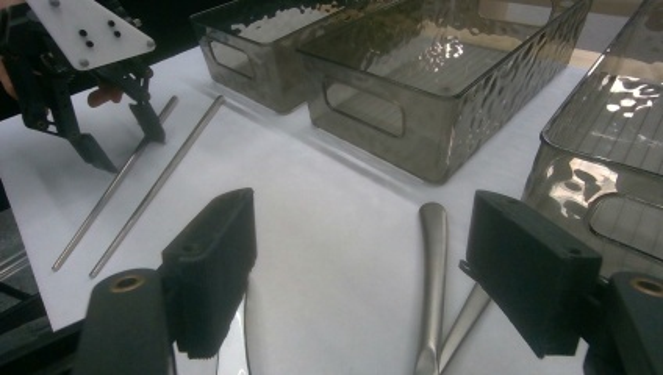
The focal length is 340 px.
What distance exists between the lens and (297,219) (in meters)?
0.254

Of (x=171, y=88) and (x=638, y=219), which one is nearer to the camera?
(x=638, y=219)

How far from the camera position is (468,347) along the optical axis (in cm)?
17.6

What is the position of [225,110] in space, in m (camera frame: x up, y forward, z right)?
(0.087, 0.382, -0.118)

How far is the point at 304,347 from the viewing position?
186mm

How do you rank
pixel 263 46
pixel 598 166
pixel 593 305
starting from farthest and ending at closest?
pixel 263 46 > pixel 598 166 > pixel 593 305

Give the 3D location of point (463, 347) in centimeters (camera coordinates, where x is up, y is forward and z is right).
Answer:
(-8.4, 17.6, 6.9)

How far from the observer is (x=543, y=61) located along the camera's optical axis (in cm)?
29.9

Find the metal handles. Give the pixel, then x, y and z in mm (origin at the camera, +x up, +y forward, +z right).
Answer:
(433, 282), at (-56, 202, 61)

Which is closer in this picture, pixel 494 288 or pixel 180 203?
pixel 494 288

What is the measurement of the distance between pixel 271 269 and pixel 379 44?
0.884 feet

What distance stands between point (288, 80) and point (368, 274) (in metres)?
0.215

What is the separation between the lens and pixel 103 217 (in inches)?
10.97

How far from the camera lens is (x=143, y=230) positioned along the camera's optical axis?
263 mm

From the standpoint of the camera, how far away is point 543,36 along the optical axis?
26.8 centimetres

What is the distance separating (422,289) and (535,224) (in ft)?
0.440

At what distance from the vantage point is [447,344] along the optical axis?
177 mm

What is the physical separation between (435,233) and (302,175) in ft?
0.391
